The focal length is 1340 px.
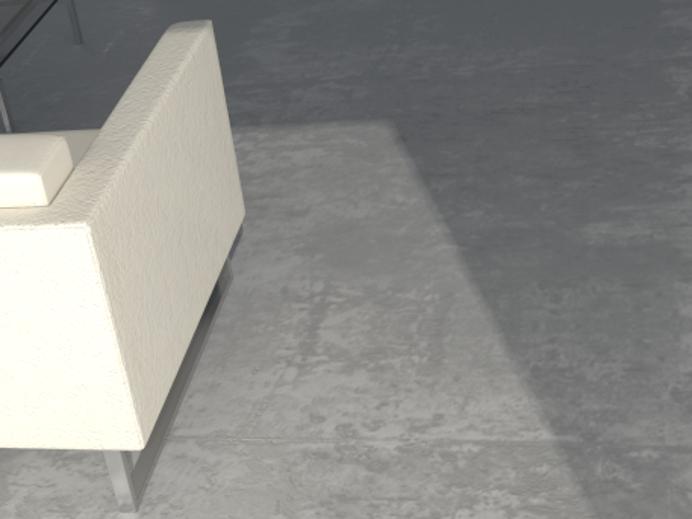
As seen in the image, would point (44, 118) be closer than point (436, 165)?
No

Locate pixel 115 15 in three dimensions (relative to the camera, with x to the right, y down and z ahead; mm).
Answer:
(-766, -809, 4493)

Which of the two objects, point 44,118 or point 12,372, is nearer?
point 12,372

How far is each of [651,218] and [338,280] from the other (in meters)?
0.68

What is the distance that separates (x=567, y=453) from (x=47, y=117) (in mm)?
2097

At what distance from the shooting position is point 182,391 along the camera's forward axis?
8.47ft

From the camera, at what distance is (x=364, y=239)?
3.03 meters

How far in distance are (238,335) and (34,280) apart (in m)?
0.76

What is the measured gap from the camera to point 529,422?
241 cm

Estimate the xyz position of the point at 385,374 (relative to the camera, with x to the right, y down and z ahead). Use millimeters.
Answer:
(75, 221, 2582)

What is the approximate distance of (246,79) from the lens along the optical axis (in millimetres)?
3892

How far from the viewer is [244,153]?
137 inches

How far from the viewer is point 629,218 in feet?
9.74

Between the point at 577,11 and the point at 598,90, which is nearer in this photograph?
the point at 598,90

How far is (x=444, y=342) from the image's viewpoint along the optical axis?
2.65 m

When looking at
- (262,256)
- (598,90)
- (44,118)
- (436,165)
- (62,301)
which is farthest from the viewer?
(44,118)

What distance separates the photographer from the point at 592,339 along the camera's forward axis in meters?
2.60

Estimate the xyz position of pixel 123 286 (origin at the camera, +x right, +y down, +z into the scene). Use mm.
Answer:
(-355, 43, 2126)

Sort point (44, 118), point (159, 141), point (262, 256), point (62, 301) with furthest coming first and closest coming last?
1. point (44, 118)
2. point (262, 256)
3. point (159, 141)
4. point (62, 301)

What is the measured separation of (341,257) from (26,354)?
3.26 feet

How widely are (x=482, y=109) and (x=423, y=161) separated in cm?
29

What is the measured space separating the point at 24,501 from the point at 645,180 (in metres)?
1.57

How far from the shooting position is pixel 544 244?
292 centimetres
